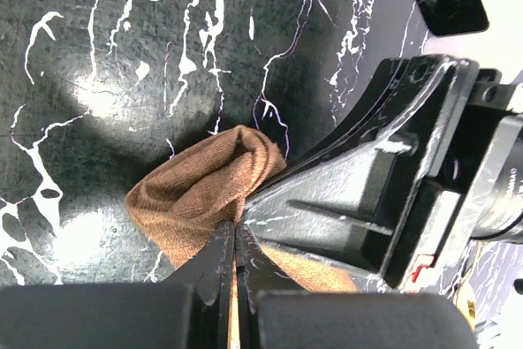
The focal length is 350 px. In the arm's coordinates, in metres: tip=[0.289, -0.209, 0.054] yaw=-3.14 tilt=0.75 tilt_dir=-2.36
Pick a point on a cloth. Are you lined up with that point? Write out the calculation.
Cloth: at (201, 187)
Where the gripper would land if lowered straight down: (192, 197)
Error right in the image ≈ -0.008 m, after correcting for the viewing angle (in raw pixels, the point is right of the landing spot)
Error up in the image ≈ 0.016 m
Image right, in the arm's axes = (cos(yaw), sin(yaw)) = (cos(-3.14), sin(-3.14)) = (-1.000, -0.002)
Image up, in the arm's axes = (-sin(yaw), cos(yaw)) = (0.002, -1.000)
Move = error right * image right + error up * image up = -0.008 * (-1.000, -0.002) + 0.016 * (0.002, -1.000) = (0.008, -0.016) m
New position = tip + move = (0.289, -0.209) + (0.008, -0.016) = (0.297, -0.225) m
Length of the move = sqrt(0.008^2 + (-0.016)^2) = 0.018 m
Lined up (within 0.02 m)? 0.018 < 0.02, so yes
